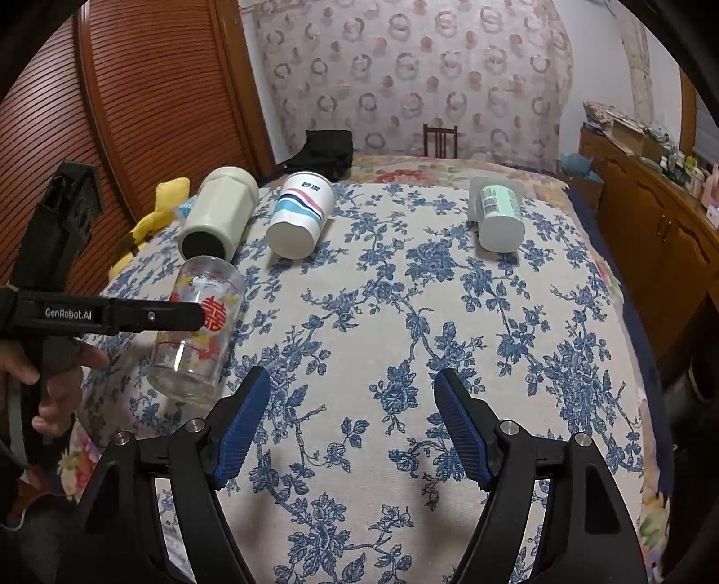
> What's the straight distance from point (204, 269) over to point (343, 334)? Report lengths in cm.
11.6 cm.
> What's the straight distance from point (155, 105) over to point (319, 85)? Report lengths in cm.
138.7 cm.
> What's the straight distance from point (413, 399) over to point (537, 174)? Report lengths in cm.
136.1 cm.
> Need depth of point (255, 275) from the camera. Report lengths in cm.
27.4 cm.
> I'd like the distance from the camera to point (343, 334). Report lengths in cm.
20.3 cm.
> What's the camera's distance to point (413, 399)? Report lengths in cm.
15.9 cm.
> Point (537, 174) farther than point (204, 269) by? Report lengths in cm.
82.0 cm.
